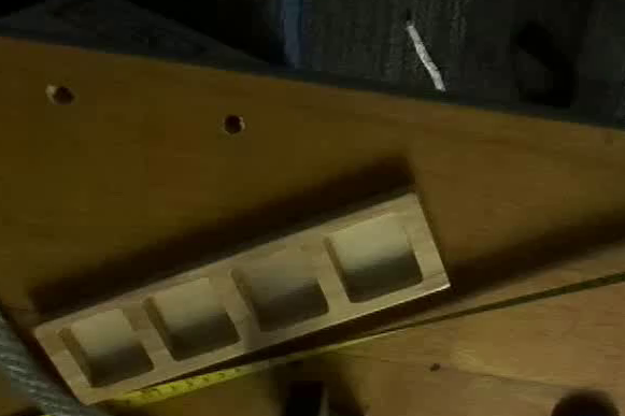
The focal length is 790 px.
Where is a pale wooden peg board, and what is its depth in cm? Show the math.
Pixel: (349, 267)
Endpoints: (55, 365), (432, 237)
Span in pixels = √((432 - 55)² + (365 - 237)²) = 398 px
Physical span ≈ 21.3 cm
Distance from the camera = focal length × physical span / span in pixels = 790 × 21.3 / 398 = 42.3 cm
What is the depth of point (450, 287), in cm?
40.4
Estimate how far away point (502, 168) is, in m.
0.374
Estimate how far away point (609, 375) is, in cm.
42.4
